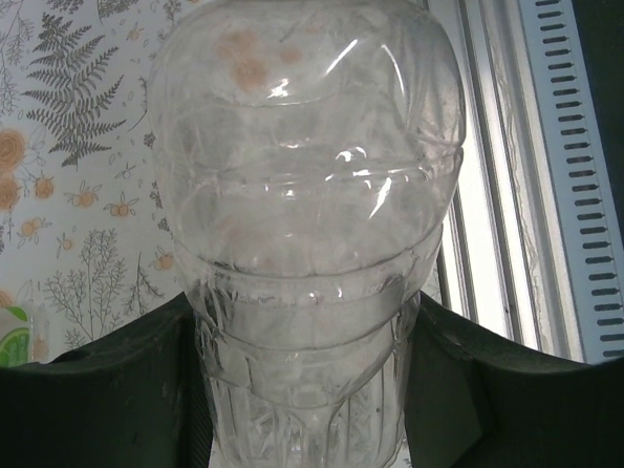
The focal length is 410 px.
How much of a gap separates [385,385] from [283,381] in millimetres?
31

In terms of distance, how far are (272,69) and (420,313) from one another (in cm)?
6.7

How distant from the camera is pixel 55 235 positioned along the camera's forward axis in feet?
1.160

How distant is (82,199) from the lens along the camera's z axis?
35.5 centimetres

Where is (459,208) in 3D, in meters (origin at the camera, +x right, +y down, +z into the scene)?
(0.114, -0.020, 0.319)

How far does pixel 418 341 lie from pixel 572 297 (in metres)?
0.262

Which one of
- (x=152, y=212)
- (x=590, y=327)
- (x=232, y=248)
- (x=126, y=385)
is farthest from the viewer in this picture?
(x=152, y=212)

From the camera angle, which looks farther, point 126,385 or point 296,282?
point 296,282

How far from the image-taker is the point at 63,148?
363mm

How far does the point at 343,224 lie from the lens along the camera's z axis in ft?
0.276

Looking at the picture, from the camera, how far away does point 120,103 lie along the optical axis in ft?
1.189

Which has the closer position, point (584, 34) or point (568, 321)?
point (568, 321)

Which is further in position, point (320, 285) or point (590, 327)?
point (590, 327)

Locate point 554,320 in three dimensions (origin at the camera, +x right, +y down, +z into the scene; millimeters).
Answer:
(177, 63, 302)

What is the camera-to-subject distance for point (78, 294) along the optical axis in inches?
13.54

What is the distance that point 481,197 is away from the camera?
31.9cm

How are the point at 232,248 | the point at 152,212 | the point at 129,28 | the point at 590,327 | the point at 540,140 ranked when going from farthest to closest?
the point at 129,28
the point at 152,212
the point at 540,140
the point at 590,327
the point at 232,248

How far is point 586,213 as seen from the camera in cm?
30.9

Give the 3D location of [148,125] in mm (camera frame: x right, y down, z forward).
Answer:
(-144, -96, 357)

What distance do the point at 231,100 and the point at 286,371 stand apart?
5.9 centimetres

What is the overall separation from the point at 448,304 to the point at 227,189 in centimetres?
26.7

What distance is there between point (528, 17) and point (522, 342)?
0.848ft

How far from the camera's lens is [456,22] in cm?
33.8
